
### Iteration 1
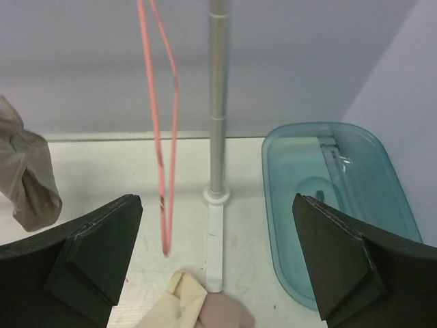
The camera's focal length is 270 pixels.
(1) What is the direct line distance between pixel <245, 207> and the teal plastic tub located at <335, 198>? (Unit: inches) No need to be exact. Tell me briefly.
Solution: Estimated: 8 in.
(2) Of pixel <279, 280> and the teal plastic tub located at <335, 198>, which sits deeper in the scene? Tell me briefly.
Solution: It's the teal plastic tub located at <335, 198>.
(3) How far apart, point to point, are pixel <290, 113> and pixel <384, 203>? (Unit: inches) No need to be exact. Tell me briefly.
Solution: Estimated: 11 in.
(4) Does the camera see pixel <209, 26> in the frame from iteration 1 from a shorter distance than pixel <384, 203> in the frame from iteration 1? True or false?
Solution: True.
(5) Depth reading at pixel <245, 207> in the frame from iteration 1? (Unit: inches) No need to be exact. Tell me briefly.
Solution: 22 in from the camera.

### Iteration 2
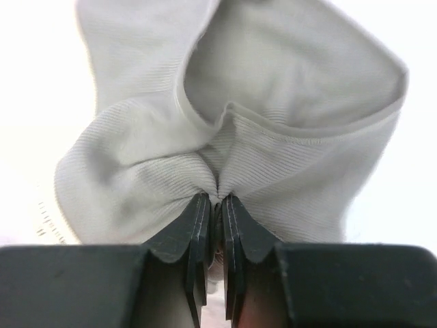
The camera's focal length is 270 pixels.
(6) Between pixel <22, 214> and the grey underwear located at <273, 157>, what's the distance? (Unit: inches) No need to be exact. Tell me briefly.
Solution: 7 in
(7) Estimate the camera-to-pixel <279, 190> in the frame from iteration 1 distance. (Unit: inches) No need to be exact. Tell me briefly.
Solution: Estimated at 23 in.
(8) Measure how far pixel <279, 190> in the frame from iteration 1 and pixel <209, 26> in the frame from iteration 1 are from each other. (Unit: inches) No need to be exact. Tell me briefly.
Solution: Roughly 16 in in a straight line.
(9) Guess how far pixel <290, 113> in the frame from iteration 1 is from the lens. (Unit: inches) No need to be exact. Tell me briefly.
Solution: I'd estimate 25 in.
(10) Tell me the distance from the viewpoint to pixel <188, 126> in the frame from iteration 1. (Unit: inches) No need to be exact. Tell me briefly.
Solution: Pixel <188, 126> in the frame from iteration 1 sits about 26 in away.
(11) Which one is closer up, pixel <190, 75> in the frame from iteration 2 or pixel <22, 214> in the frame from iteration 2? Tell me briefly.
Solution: Going with pixel <190, 75> in the frame from iteration 2.
